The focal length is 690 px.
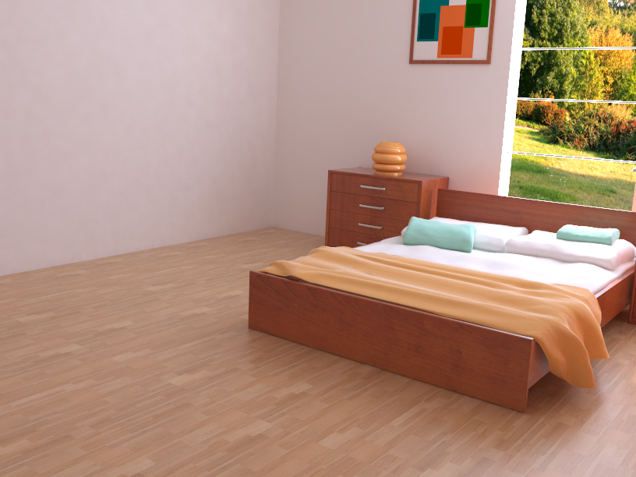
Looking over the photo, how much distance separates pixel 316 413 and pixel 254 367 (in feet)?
1.63

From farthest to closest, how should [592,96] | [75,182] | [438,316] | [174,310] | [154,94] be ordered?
[592,96] > [154,94] > [75,182] > [174,310] > [438,316]

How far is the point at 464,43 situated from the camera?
4.92 meters

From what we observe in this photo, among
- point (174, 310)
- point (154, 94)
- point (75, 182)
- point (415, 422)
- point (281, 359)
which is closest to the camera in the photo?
point (415, 422)

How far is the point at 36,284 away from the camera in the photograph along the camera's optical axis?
160 inches

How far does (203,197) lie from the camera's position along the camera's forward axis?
5.50 metres

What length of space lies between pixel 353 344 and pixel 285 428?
73 cm

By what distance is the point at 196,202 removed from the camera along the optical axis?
5.44 meters

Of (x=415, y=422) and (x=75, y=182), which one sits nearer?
(x=415, y=422)

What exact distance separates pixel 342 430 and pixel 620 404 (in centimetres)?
116

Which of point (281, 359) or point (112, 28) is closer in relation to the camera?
point (281, 359)

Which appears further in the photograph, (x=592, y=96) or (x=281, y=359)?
(x=592, y=96)

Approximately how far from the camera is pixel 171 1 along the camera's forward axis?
4951 millimetres

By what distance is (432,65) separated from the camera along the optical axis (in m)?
5.10

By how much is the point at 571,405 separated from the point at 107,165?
336 centimetres

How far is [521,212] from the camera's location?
4.58 meters

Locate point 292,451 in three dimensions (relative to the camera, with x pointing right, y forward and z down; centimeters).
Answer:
(-8, 229, 70)

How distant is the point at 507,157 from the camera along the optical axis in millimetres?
4954

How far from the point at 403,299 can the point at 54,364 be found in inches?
59.2

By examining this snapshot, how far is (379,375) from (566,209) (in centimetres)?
210

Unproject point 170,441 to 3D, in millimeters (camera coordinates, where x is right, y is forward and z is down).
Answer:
(-494, 2313, 679)

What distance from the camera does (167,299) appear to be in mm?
3897

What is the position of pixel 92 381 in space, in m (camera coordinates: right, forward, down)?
(-0.90, 2.76, 0.57)
